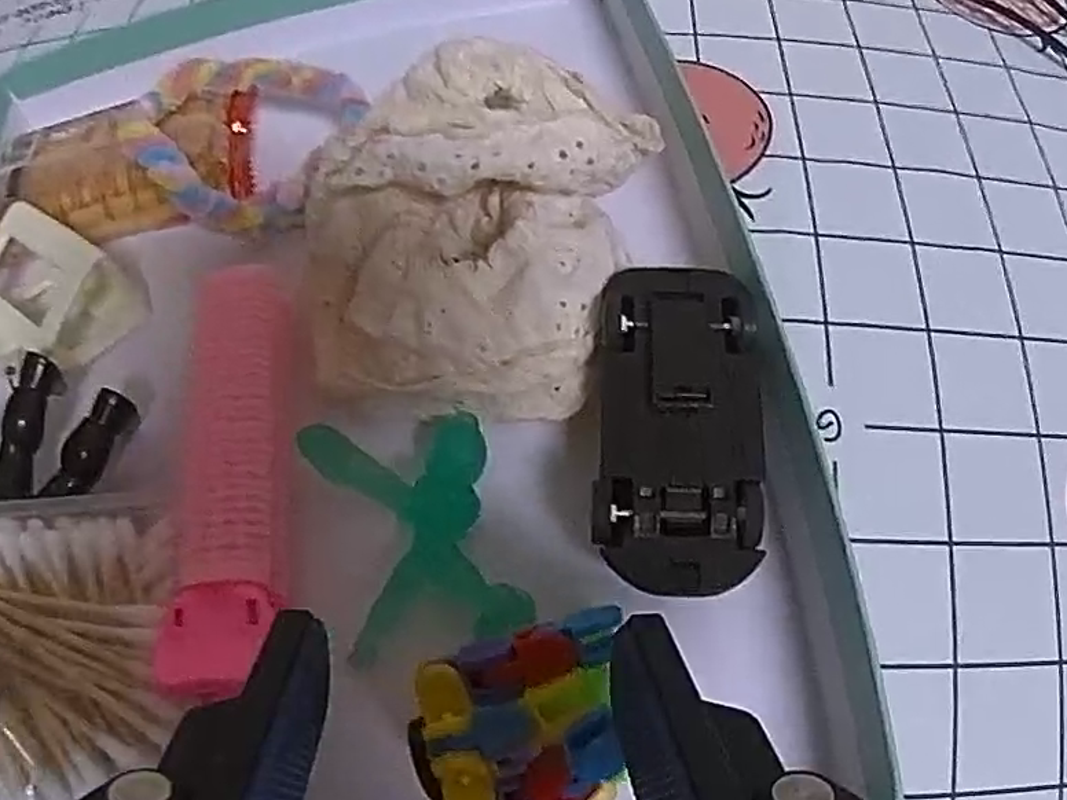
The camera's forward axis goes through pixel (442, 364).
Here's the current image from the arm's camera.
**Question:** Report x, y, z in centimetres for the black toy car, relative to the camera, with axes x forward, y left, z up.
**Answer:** [16.6, -4.4, -1.8]

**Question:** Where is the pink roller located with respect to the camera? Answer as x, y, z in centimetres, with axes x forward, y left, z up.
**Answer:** [18.0, 4.9, -1.3]

